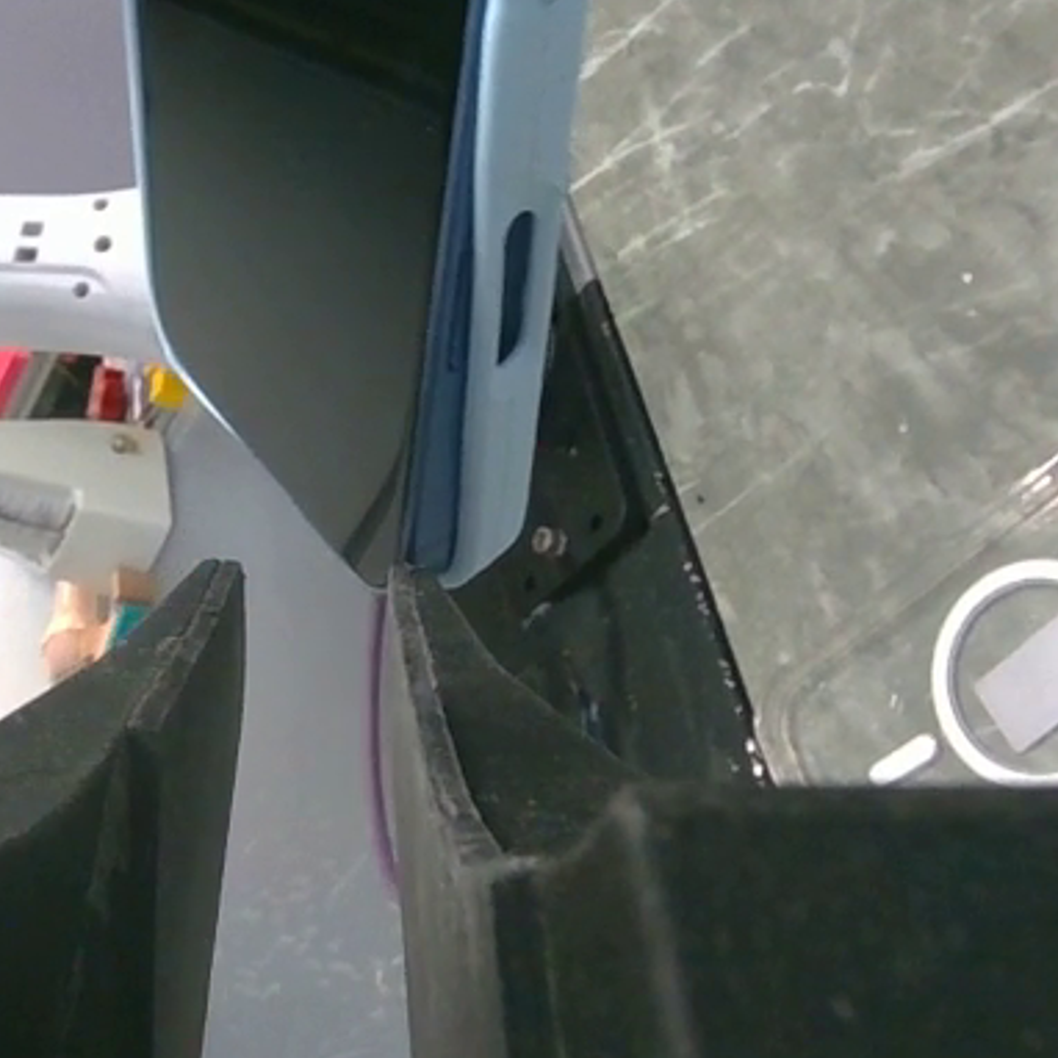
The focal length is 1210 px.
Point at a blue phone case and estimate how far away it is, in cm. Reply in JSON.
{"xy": [522, 109], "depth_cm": 10.9}
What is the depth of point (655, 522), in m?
0.411
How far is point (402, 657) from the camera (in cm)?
10.8
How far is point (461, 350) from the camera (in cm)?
12.8
